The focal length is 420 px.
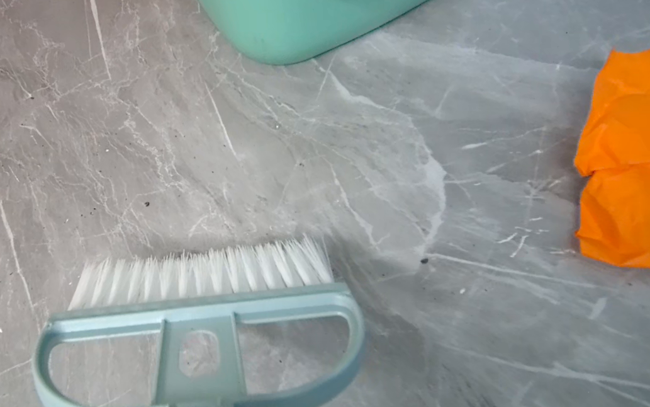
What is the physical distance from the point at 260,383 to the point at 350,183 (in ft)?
0.356

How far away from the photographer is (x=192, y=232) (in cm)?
23.0

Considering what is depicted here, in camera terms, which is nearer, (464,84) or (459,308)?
(459,308)

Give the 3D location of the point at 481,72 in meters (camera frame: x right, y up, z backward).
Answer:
(0.084, 0.071, -0.278)

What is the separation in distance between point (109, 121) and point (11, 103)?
0.099 meters

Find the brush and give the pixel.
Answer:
(201, 346)

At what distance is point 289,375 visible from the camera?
0.199 m

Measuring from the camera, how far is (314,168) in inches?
9.81

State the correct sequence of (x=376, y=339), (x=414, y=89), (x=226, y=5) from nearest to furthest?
(x=376, y=339), (x=226, y=5), (x=414, y=89)

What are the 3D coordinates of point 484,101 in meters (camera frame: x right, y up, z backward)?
(0.082, 0.053, -0.269)

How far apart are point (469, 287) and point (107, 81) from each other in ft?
0.861

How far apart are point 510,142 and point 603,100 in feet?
0.125

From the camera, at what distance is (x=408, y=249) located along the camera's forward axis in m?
0.228

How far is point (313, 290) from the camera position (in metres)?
0.151

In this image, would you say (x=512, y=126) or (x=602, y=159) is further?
(x=512, y=126)

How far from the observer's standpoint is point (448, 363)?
20.4cm

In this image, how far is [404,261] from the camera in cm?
22.5

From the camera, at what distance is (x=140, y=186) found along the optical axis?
0.803 feet
